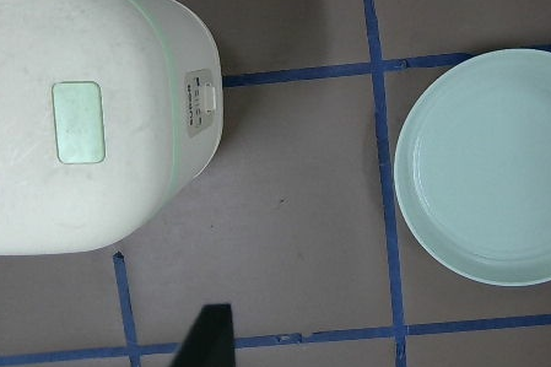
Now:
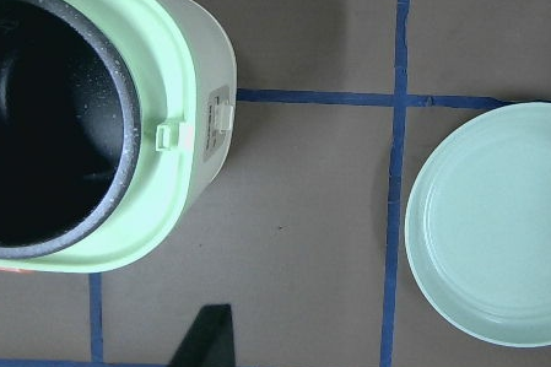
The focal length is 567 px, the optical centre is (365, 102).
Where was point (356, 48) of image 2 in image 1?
[329, 23]
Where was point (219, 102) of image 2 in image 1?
[199, 83]
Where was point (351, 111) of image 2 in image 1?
[333, 83]
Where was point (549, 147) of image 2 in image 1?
[524, 93]
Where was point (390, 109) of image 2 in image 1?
[369, 77]
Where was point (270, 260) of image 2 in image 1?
[277, 233]
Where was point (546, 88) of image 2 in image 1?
[514, 37]
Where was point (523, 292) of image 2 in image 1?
[519, 234]
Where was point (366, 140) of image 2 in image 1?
[350, 109]
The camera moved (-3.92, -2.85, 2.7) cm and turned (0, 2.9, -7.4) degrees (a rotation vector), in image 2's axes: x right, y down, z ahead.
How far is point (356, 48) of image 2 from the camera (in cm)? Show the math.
Same point in image 1: (329, 23)
Lens distortion: small
Without the rotation = (329, 23) rotated by (0, -2.9, 7.4) degrees = (311, 17)
Shift in x = 311 - 356 = -45 px
Pixels from centre = 311 - 365 = -54 px
Depth = (focal length * move right - pixels from centre * move ahead) / shift = (567 * (-3.92) - (-54) * 2.7) / (-45) = (-2222.64 - (-145.8)) / (-45) = -2076.84 / (-45) = 46.2 cm
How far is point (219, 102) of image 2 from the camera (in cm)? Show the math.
Same point in image 1: (199, 83)
Lens distortion: small
Without the rotation = (199, 83) rotated by (0, -2.9, 7.4) degrees = (171, 59)
Shift in x = 171 - 219 = -48 px
Pixels from centre = 171 - 365 = -194 px
Depth = (focal length * move right - pixels from centre * move ahead) / shift = (567 * (-3.92) - (-194) * 2.7) / (-48) = (-2222.64 - (-523.8)) / (-48) = -1698.84 / (-48) = 35.4 cm
